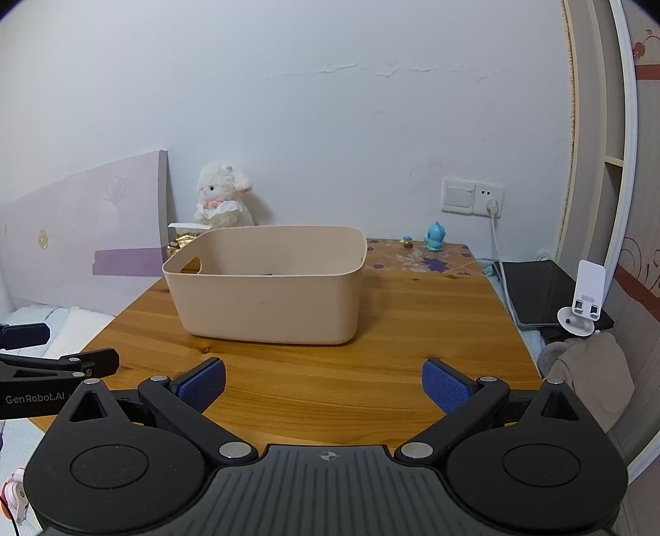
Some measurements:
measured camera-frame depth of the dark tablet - 619 millimetres
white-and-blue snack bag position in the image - not in this picture
